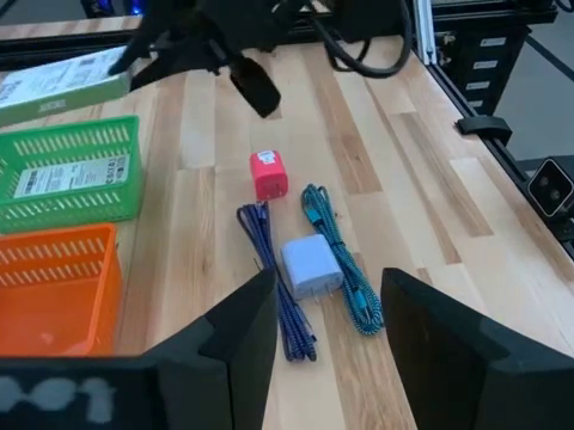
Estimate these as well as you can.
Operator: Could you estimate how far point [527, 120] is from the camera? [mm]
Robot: 2043 millimeters from the camera.
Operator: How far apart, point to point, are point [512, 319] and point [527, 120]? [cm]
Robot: It's about 215.0 centimeters.
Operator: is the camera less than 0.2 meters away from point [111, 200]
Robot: Nope
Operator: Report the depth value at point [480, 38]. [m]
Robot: 0.688 meters or so.
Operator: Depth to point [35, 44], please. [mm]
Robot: About 659 millimeters.
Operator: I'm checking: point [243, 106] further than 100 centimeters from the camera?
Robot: Nope
